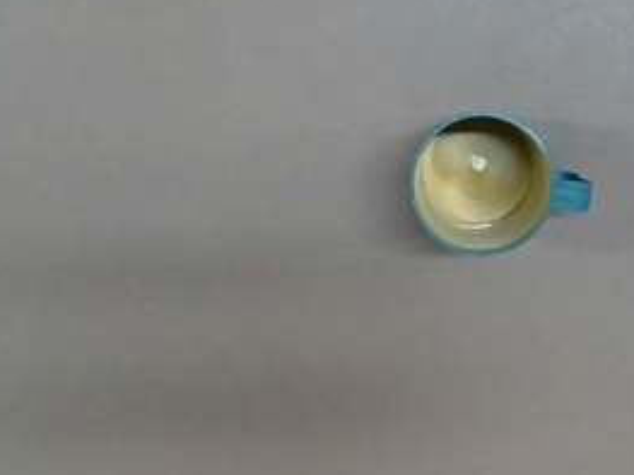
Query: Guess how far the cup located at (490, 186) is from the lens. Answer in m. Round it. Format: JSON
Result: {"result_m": 0.62}
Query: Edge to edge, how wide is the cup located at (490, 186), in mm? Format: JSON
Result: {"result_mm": 93}
